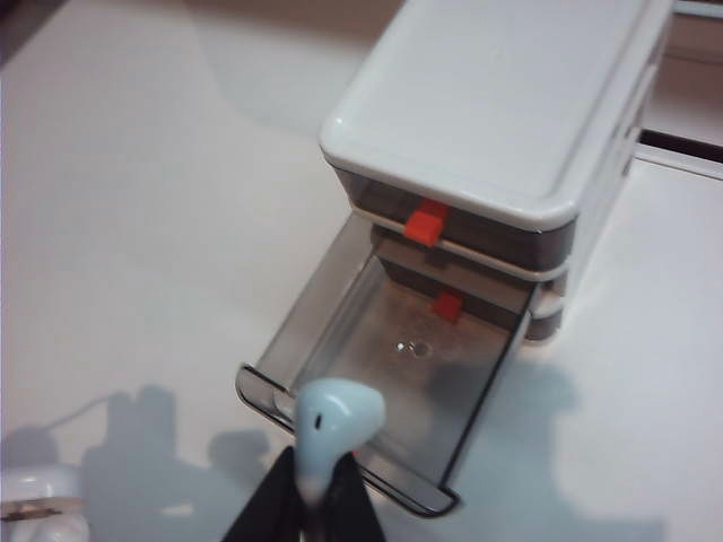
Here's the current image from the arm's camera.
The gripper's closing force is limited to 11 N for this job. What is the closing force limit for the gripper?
11 N
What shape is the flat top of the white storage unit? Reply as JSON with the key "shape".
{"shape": "rectangle with rounded corners"}
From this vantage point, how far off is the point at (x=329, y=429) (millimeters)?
89 mm
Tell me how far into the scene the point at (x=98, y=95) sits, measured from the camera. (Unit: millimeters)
602 mm
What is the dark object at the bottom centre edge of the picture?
The gripper's jaws
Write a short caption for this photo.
A gripper holds a small pale item near an open see-through drawer.
